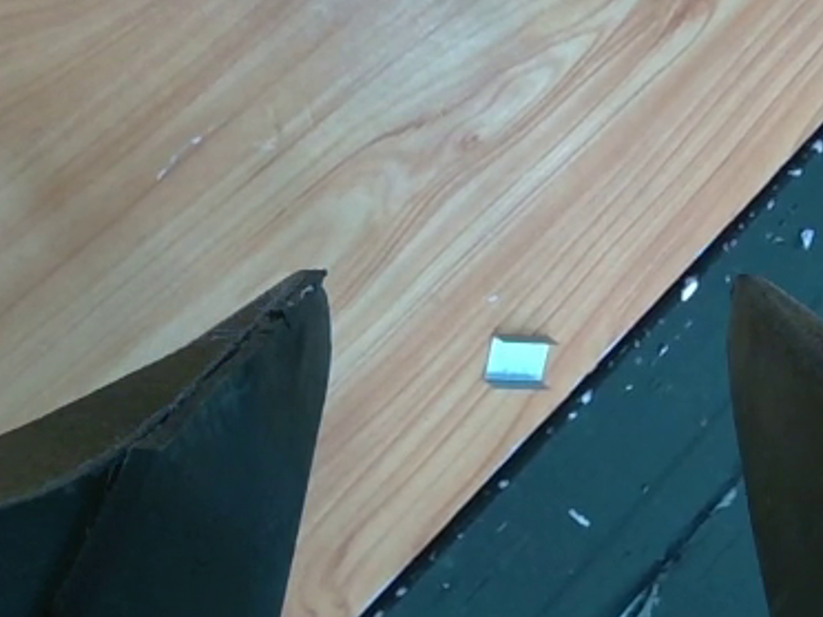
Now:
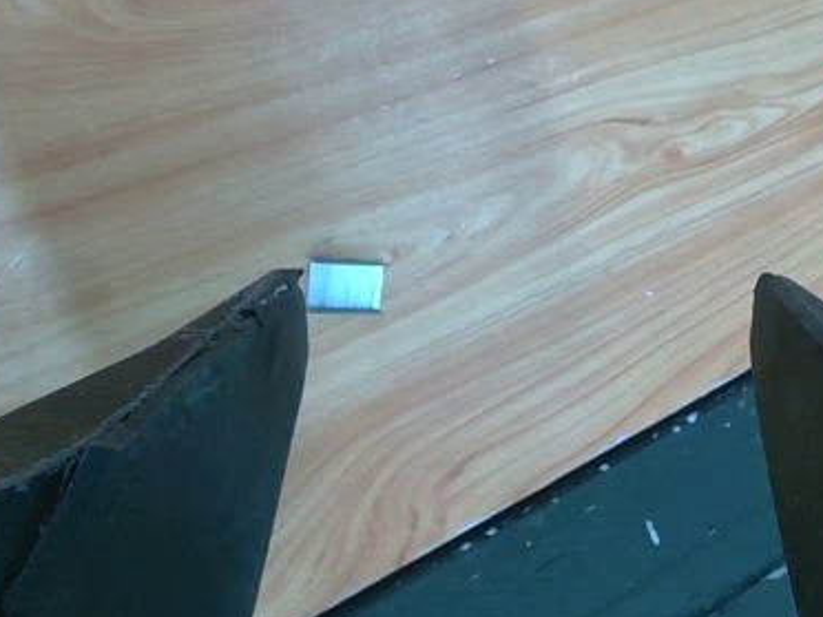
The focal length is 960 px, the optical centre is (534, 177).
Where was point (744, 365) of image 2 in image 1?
[630, 324]
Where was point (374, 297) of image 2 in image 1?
hidden
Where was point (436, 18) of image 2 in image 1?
[105, 122]
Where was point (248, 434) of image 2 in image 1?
on the gripper
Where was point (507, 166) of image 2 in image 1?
[268, 244]
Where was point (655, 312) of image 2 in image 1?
[508, 314]
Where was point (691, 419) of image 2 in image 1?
[586, 399]
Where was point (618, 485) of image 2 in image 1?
[524, 493]
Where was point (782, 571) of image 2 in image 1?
[731, 494]
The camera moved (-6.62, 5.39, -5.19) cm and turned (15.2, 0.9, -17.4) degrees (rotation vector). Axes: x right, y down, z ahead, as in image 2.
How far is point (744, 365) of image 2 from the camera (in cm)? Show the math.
In image 1: (630, 324)
Lens distortion: small
Corrected for the turn = (630, 324) rotated by (-15.2, -0.9, 17.4) degrees = (529, 621)
Disparity in y = 621 - 365 = 256 px
Pixels from centre = 621 - 177 = 444 px
Depth = (focal length * move down - pixels from centre * move ahead) / disparity = (960 * 5.39 - 444 * (-5.19)) / 256 = (5174.4 - (-2304.36)) / 256 = 7478.76 / 256 = 29.2 cm
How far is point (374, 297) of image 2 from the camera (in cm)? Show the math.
In image 1: hidden, so can't triangulate
Estimated depth ~ 24.3 cm
